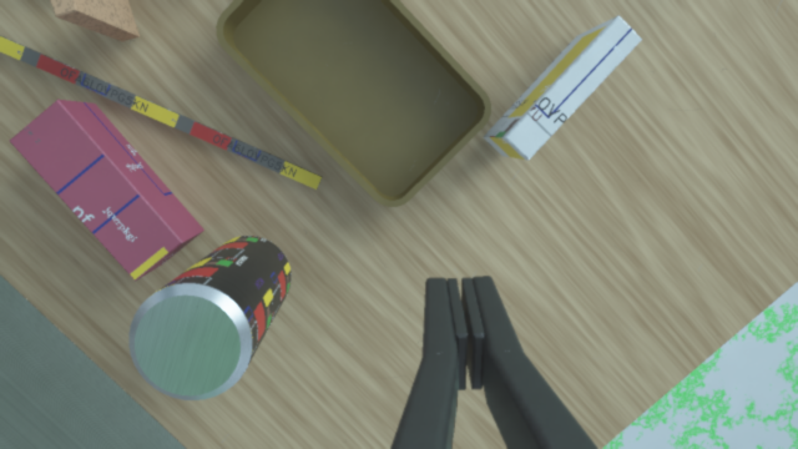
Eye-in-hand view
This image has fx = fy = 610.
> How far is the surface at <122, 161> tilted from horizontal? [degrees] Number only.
90
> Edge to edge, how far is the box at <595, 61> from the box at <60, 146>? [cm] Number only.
18.6
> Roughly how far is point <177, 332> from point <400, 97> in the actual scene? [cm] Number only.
19.6
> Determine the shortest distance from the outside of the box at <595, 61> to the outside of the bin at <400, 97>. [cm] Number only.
0.7
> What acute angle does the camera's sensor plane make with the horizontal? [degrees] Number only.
9
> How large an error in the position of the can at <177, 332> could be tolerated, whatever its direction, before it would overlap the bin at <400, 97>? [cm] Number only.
6.7
